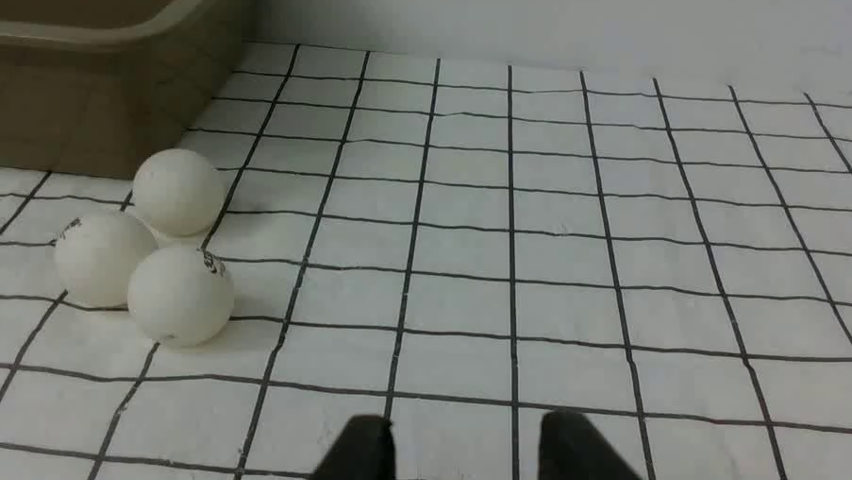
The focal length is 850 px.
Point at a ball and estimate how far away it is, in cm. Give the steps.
Location: (181, 283)
Endpoints: (128, 295), (234, 295)
Span in the image = 234 - 128 = 106 px
Real span ~ 3.9 cm
Distance = focal length * real span / span in the image = 850 * 3.9 / 106 = 31.3 cm
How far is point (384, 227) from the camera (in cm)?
42.0
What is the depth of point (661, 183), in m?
0.467
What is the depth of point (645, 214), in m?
0.442
